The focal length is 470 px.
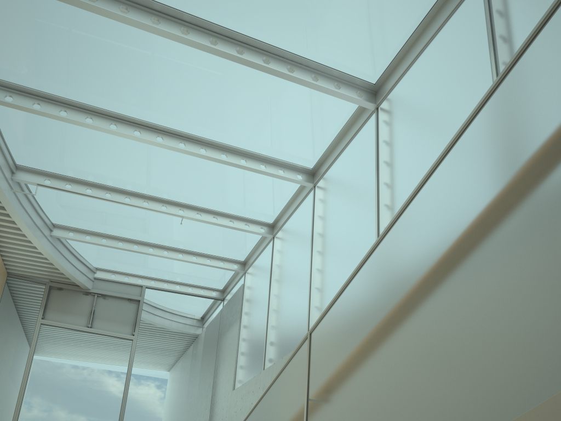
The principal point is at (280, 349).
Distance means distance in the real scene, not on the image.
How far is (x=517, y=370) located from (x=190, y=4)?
5201 millimetres

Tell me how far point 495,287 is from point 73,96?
6330 mm

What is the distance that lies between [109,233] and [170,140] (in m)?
3.33

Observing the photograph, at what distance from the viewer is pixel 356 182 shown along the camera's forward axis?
19.1 feet

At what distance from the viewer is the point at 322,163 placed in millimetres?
6968

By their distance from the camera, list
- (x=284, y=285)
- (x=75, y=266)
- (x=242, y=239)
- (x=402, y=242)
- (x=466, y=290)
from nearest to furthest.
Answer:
(x=466, y=290)
(x=402, y=242)
(x=284, y=285)
(x=242, y=239)
(x=75, y=266)

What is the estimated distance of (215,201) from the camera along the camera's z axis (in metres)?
8.01

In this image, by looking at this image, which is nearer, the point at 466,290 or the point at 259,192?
the point at 466,290

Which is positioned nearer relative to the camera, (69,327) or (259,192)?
(259,192)

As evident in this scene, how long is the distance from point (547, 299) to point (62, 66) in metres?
6.22

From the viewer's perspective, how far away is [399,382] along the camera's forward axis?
160 centimetres

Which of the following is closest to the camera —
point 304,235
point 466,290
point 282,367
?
point 466,290

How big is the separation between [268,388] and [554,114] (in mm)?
1982

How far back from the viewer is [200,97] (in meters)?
5.84

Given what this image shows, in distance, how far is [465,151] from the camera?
1.49 m

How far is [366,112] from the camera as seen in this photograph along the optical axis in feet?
19.3

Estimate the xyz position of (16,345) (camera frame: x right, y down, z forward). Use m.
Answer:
(-5.46, -0.09, 9.63)

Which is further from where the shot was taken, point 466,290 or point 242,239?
point 242,239

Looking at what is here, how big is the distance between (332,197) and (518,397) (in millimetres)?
5783

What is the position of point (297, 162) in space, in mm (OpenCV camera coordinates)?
(251, -2817, 7001)

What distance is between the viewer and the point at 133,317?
425 inches

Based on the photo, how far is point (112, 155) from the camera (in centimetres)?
690

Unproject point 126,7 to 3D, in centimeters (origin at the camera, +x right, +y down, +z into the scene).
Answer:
(-153, -341, 463)
